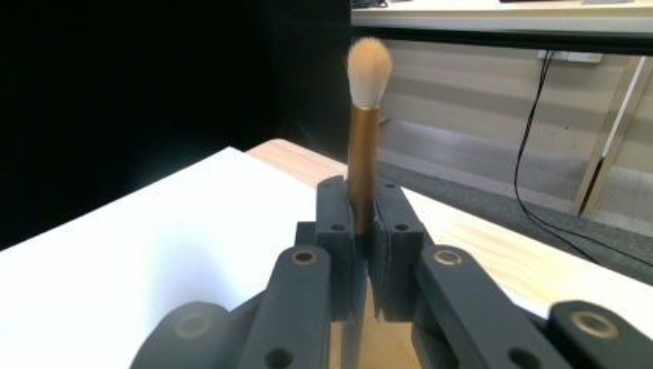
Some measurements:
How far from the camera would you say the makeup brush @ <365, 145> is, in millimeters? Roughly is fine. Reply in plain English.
About 86 millimetres.
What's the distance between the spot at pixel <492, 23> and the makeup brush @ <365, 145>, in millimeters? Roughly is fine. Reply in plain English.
It comes to 1248 millimetres.
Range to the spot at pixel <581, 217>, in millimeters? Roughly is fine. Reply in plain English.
Roughly 1268 millimetres.
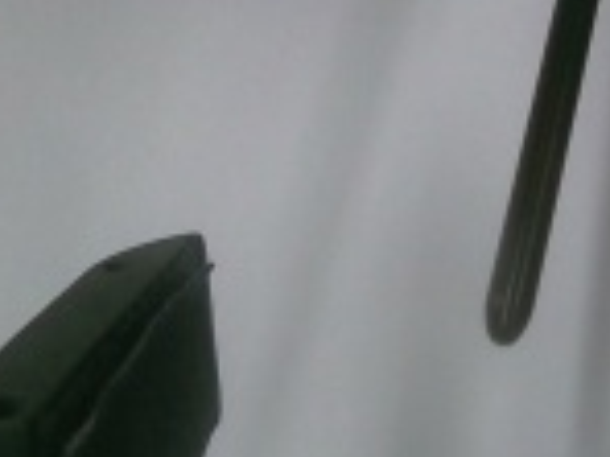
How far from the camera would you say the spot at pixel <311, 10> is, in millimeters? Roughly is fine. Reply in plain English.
About 196 millimetres.
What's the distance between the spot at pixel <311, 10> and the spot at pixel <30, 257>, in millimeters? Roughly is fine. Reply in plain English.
It comes to 77 millimetres.
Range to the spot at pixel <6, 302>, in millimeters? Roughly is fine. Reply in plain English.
Roughly 189 millimetres.
